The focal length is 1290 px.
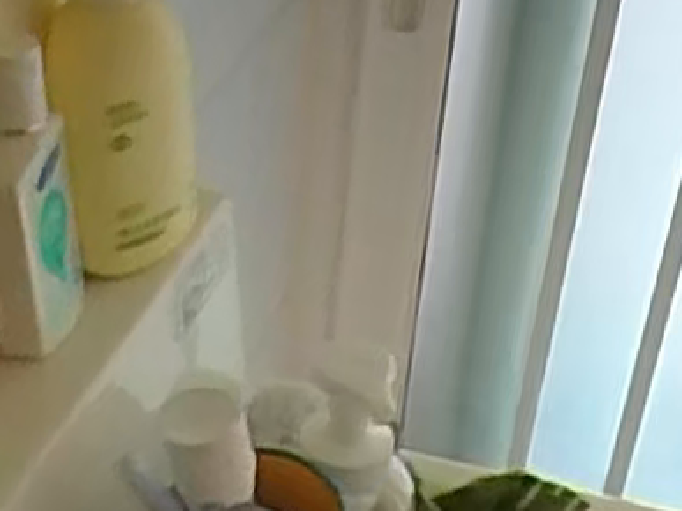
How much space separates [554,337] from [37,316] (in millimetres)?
1219

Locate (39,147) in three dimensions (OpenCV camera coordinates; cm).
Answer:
(-11.8, -4.3, 51.6)

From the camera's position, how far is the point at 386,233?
4.759ft

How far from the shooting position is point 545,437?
182.2 cm

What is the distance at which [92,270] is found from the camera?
0.59 meters

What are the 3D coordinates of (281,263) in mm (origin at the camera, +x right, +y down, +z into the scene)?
(-64, 8, 1414)

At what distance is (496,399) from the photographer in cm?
184.7

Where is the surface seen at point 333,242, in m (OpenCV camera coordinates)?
(-0.007, -0.015, 1.422)

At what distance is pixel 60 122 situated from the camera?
533mm

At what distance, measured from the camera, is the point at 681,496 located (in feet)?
5.52

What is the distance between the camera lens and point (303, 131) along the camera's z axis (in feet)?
4.05

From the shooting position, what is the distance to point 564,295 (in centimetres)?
167.8

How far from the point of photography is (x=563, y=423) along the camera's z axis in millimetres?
1808
